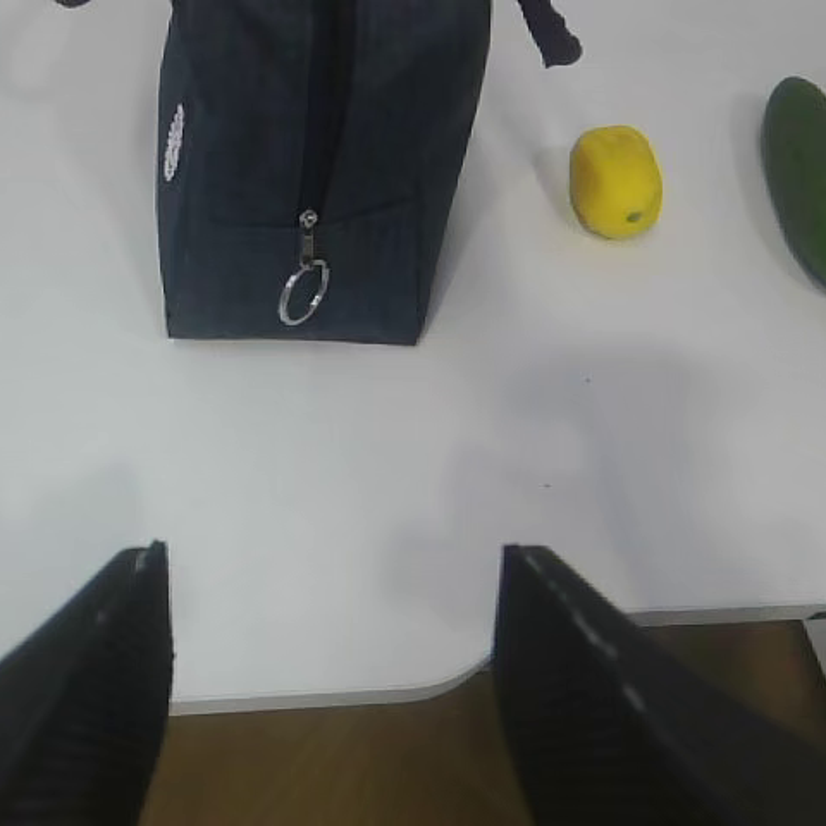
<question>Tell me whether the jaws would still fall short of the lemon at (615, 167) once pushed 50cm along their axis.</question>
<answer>No</answer>
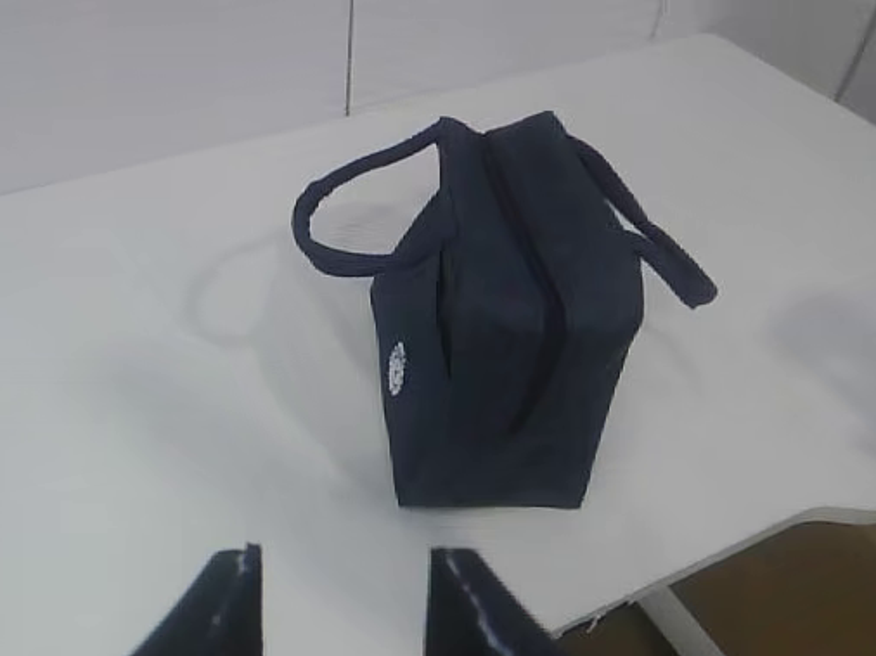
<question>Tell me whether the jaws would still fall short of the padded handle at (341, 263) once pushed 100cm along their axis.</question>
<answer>No</answer>
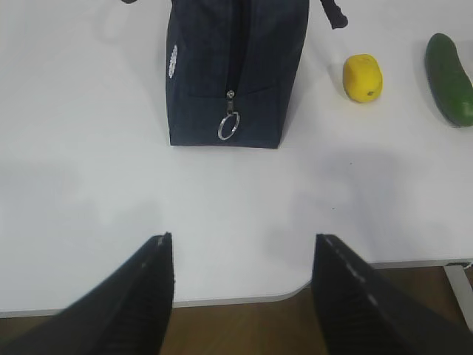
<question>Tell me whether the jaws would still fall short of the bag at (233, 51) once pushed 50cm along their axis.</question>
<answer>No</answer>
